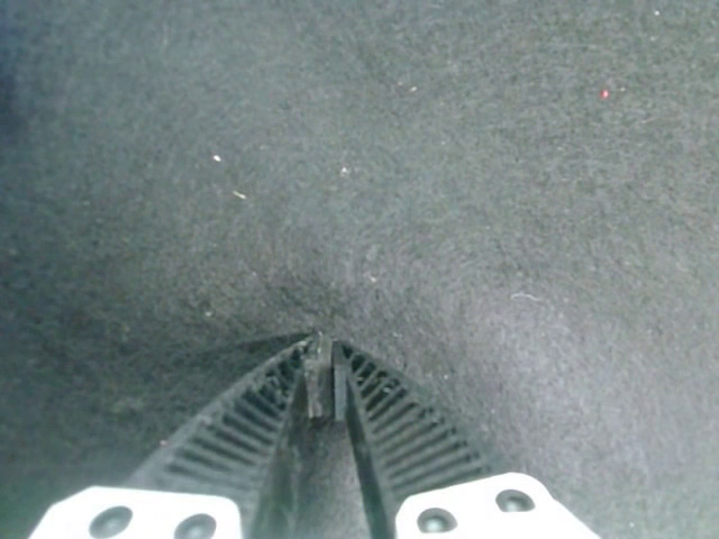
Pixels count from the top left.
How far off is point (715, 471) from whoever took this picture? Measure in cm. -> 16.3 centimetres
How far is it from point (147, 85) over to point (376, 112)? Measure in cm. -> 6.7 centimetres
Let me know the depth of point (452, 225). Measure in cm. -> 15.8 centimetres
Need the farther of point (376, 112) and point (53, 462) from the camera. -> point (376, 112)
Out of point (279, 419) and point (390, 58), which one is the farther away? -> point (390, 58)
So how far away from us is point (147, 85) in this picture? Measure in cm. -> 14.6 centimetres
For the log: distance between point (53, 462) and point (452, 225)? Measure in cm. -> 12.5 centimetres
